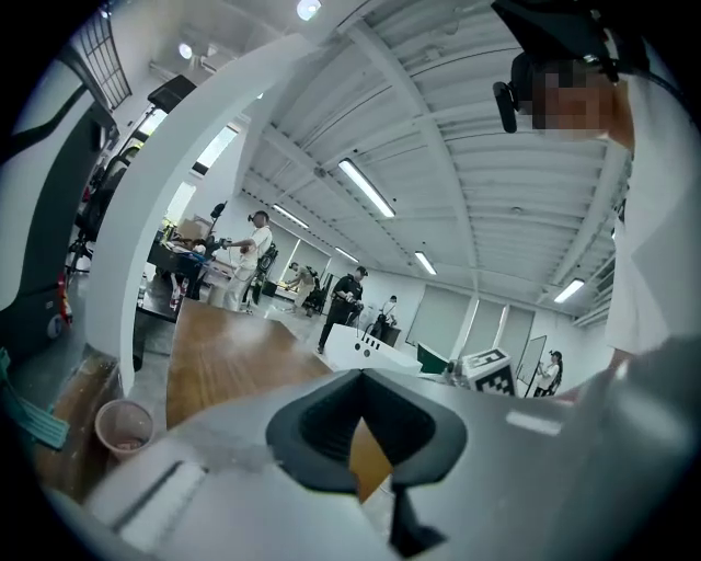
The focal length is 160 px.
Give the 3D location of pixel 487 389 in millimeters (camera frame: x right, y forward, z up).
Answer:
(163, 151, -130)

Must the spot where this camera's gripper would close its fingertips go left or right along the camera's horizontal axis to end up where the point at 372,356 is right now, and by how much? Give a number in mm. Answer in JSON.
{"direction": "right", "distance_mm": 233}

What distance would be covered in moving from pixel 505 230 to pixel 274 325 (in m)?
3.203

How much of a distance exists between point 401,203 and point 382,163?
2.739 ft

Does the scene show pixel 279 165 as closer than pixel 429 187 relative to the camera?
No

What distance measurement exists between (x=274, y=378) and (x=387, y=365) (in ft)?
6.080

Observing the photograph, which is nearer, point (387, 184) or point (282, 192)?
point (387, 184)

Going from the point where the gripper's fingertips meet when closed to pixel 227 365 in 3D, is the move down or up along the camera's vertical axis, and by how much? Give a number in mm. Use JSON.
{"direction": "down", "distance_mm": 193}

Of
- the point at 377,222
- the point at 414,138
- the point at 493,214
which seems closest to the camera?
the point at 414,138

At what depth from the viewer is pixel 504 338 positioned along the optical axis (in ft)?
10.392

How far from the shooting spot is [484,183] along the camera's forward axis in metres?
1.515

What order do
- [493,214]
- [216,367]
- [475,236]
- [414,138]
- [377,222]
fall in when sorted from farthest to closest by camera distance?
[377,222] → [475,236] → [493,214] → [414,138] → [216,367]

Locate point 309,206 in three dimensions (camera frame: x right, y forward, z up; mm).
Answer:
(-1215, 4045, 2057)

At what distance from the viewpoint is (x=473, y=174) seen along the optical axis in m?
1.492

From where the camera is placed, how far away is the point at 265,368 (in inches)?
19.49

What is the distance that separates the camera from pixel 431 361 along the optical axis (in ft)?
12.329

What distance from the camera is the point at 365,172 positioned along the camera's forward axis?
2246 mm

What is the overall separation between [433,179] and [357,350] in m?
2.621

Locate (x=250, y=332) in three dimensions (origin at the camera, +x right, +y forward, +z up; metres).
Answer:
(-0.499, 0.693, -0.229)

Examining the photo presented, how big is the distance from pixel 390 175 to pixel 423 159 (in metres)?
0.584

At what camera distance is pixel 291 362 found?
0.625 metres

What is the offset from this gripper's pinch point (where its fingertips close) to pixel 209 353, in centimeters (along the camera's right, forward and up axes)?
(-46.4, 28.7, -16.3)

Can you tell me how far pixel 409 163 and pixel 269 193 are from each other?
11.365 feet

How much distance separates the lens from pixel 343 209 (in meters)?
3.633

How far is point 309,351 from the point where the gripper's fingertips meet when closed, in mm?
806

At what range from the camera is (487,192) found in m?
1.599

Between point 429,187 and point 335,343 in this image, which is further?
point 335,343
